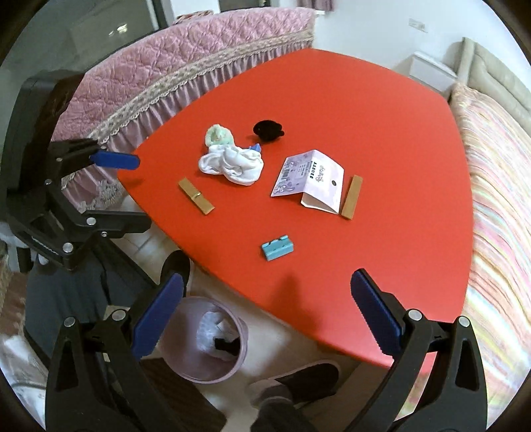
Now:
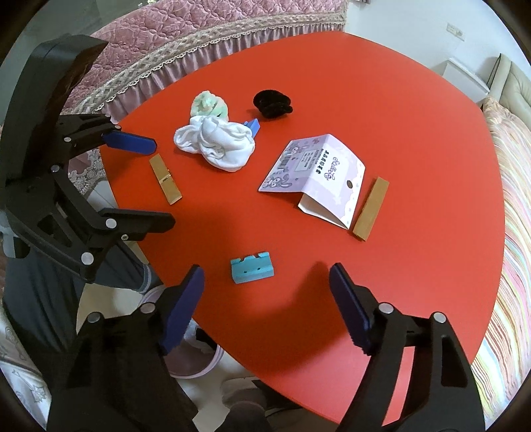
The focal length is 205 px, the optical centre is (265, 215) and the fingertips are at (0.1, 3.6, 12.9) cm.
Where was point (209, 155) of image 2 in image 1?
[231, 175]
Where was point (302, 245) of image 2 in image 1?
[308, 228]
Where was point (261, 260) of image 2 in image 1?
[283, 241]
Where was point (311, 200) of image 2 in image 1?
[310, 197]
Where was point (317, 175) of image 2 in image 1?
[311, 180]
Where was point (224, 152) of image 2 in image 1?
[242, 171]
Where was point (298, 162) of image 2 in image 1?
[296, 172]
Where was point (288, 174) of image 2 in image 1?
[290, 182]
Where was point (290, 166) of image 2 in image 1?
[291, 176]
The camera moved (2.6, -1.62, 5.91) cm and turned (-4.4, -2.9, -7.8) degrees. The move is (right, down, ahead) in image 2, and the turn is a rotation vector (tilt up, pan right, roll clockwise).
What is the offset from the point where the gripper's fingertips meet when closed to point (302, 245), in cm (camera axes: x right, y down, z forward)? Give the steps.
Same point in image 1: (308, 228)
Lens distortion: small
With the camera's turn undone = (308, 228) rotated by (4.4, 2.9, 7.8) degrees = (318, 219)
Disparity in y = 219 - 245 = -26 px
Pixels from centre = 219 - 215 = 4 px
Depth = (focal length · move down - pixels from centre · move ahead) / disparity = (205 · (-1.62) - 4 · 5.91) / (-26) = (-332.1 - 23.64) / (-26) = -355.74 / (-26) = 13.7 cm
Right of the camera = (x - centre x) · depth / focal length = (302 - 265) · 13.7 / 205 = 2.5 cm
Down from the camera = (y - centre y) · depth / focal length = (245 - 215) · 13.7 / 205 = 2.0 cm
Offset = (right, down, depth) - fingertips = (2.5, 2.0, 13.7) - (0.1, 3.6, 12.9) = (2.4, -1.6, 0.8) cm
Is that point where the fingertips would close? maybe
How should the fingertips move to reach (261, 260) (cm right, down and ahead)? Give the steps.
Same point in image 1: (283, 241)
Lens distortion: small
With the camera's turn undone = (283, 241) rotated by (4.4, 2.9, 7.8) degrees = (291, 228)
Disparity in y = 228 - 260 = -32 px
Pixels from centre = 228 - 215 = 13 px
Depth = (focal length · move down - pixels from centre · move ahead) / disparity = (205 · (-1.62) - 13 · 5.91) / (-32) = (-332.1 - 76.83) / (-32) = -408.93 / (-32) = 12.8 cm
Right of the camera = (x - centre x) · depth / focal length = (261 - 265) · 12.8 / 205 = -0.2 cm
Down from the camera = (y - centre y) · depth / focal length = (260 - 215) · 12.8 / 205 = 2.8 cm
Offset = (right, down, depth) - fingertips = (-0.2, 2.8, 12.8) - (0.1, 3.6, 12.9) = (-0.3, -0.8, -0.1) cm
Is that point where the fingertips would close? yes
